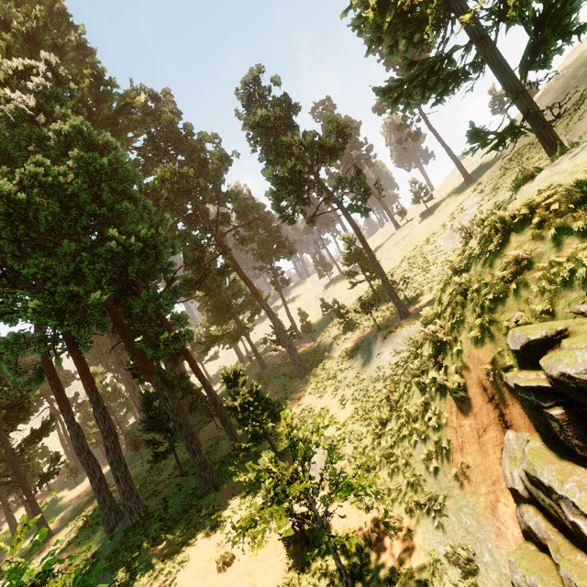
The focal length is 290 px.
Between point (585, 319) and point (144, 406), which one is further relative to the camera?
point (144, 406)

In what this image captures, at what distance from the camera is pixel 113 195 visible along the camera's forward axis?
20.0 metres

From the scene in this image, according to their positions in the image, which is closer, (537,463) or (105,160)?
(537,463)

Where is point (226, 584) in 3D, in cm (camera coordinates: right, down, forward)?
(-241, 1039, 1048)

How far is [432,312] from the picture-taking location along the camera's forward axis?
10609 mm

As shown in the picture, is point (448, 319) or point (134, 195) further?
point (134, 195)

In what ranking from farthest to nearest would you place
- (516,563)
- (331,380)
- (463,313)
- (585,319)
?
(331,380) → (463,313) → (516,563) → (585,319)

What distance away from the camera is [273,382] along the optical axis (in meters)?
32.6

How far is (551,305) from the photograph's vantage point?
5.84m

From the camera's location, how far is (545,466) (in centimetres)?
520

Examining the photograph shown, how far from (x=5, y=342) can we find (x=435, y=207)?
2043 inches

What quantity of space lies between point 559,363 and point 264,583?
11.5 meters

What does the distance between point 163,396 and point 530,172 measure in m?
19.2

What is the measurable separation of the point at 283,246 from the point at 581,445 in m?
40.7

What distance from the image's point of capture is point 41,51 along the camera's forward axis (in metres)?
19.1

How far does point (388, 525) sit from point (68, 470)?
49.0 meters

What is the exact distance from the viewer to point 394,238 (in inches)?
1913

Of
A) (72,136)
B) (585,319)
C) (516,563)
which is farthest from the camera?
(72,136)

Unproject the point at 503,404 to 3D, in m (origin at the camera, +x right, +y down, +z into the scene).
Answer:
(4.99, 2.64, 6.95)

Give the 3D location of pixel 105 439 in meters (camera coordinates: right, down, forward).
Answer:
(-10.73, 8.33, 16.70)

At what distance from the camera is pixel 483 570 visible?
6.80m

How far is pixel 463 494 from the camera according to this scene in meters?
7.75

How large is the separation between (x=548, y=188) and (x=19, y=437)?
10090 cm
